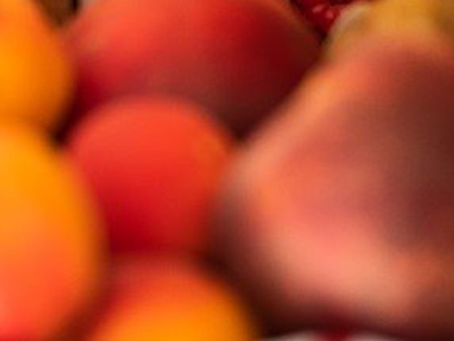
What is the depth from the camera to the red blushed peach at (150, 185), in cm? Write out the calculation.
Opposite edges: (68, 150), (233, 150)
Real size across the view ≈ 2.1 cm
Size in the image = 233 − 68 = 165 px
Focal length ≈ 2600 px
Depth = focal length × real size / size in the image = 2600 × 2.1 / 165 = 33.1 cm
